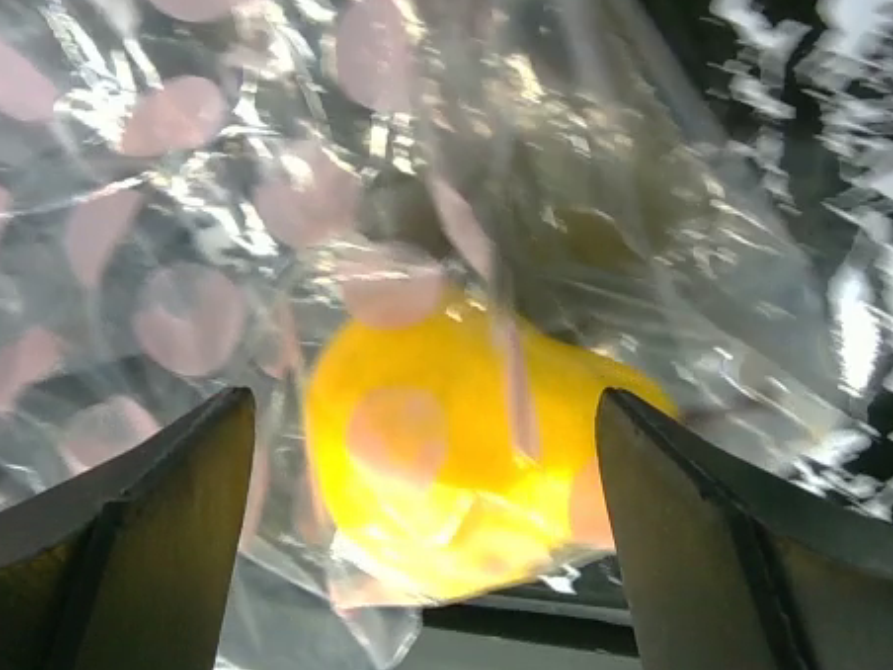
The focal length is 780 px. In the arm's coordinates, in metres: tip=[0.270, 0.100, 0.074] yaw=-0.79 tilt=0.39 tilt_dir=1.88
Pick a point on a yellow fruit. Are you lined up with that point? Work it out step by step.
Yellow fruit: pixel (455, 457)
Where the gripper would land: (475, 305)
Error right in the picture: about 0.004 m
Error up in the picture: about -0.021 m
Picture right, in the arm's axes = (cos(yaw), sin(yaw)) = (cos(-0.79), sin(-0.79)) = (0.704, -0.710)
Picture up, in the arm's axes = (-sin(yaw), cos(yaw)) = (0.710, 0.704)
Move = error right * picture right + error up * picture up = 0.004 * (0.704, -0.710) + (-0.021) * (0.710, 0.704) = (-0.012, -0.018) m
New position = tip + move = (0.270, 0.100) + (-0.012, -0.018) = (0.258, 0.082) m
Length of the move = sqrt((-0.012)^2 + (-0.018)^2) = 0.022 m
Lined up (within 0.02 m)? 0.022 >= 0.02, so no
